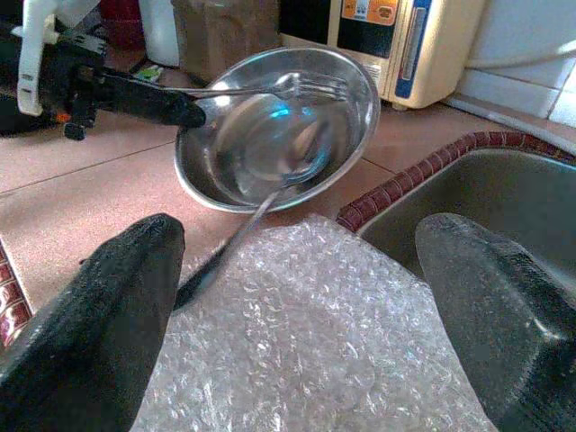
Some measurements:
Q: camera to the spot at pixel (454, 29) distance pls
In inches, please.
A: I'd say 14.8 inches.
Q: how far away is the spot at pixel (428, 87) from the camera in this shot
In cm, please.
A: 40.1 centimeters, roughly.
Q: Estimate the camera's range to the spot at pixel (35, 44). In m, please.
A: Depth: 0.227 meters.
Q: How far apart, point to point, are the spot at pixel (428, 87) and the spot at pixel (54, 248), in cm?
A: approx 39.0 centimeters
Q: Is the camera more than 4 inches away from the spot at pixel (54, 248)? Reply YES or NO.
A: YES
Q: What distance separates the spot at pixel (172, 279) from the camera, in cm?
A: About 9.0 centimeters from the camera.
